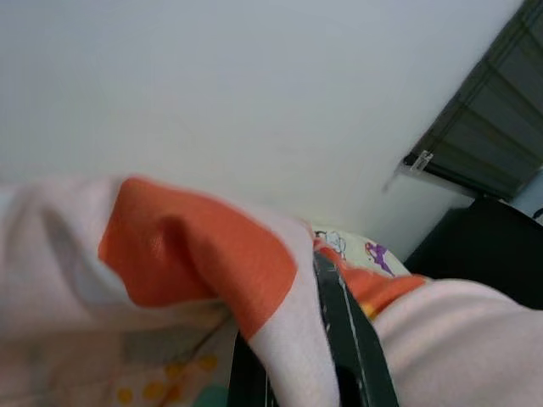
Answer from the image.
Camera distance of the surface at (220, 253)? 7.0 cm
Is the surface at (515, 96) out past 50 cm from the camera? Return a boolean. True
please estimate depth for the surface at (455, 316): 10.1 cm
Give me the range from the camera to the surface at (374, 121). 92.1 cm
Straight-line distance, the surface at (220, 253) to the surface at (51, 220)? 5.2 cm
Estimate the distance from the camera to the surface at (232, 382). 6.6 cm
